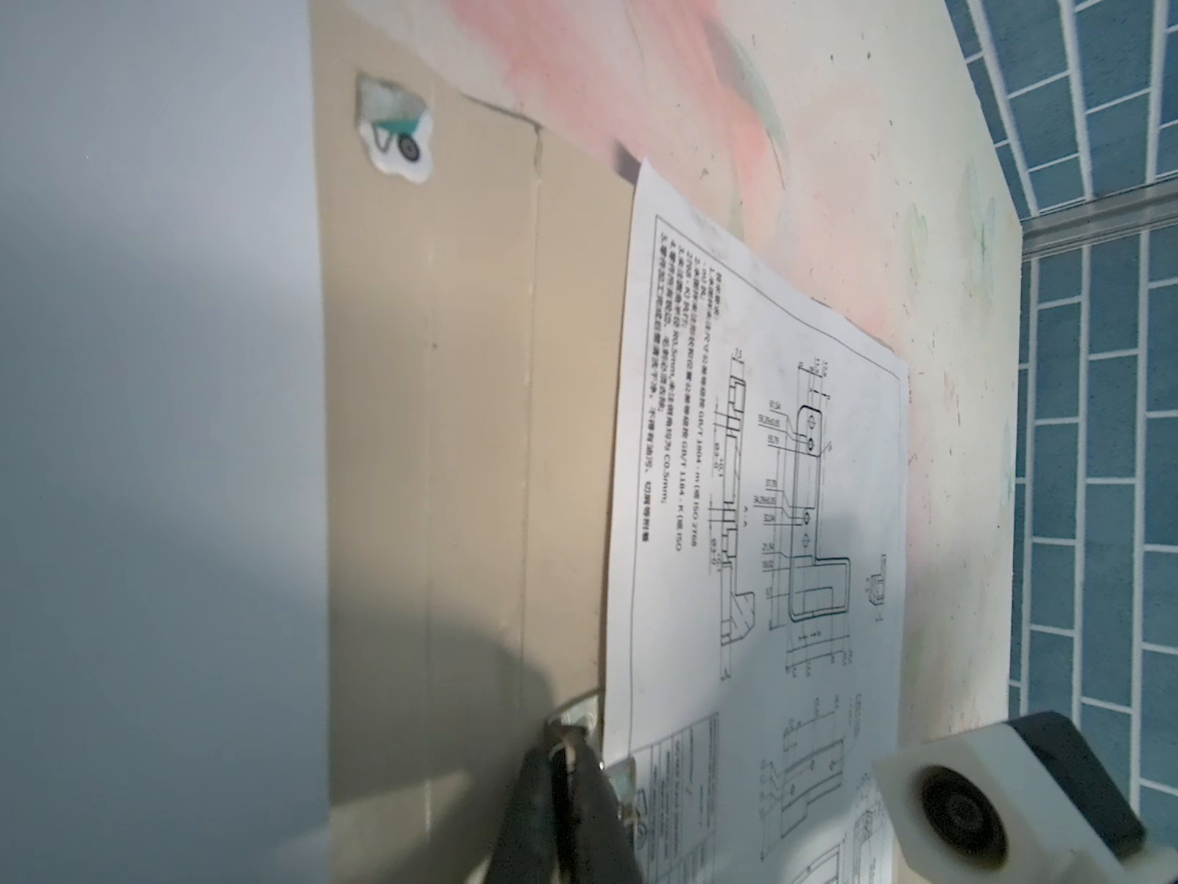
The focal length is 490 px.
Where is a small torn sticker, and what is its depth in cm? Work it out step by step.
Position in the image: (392, 112)
Opposite edges: (393, 174), (395, 83)
Size in the image = sqrt((395 - 393)^2 + (174 - 83)^2) = 91 px
Real size ≈ 1.3 cm
Depth = focal length * real size / size in the image = 490 * 1.3 / 91 = 7.0 cm
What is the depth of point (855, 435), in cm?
20.9
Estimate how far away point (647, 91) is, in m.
0.116
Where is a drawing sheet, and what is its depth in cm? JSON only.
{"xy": [755, 612], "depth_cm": 14.9}
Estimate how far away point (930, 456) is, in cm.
29.8
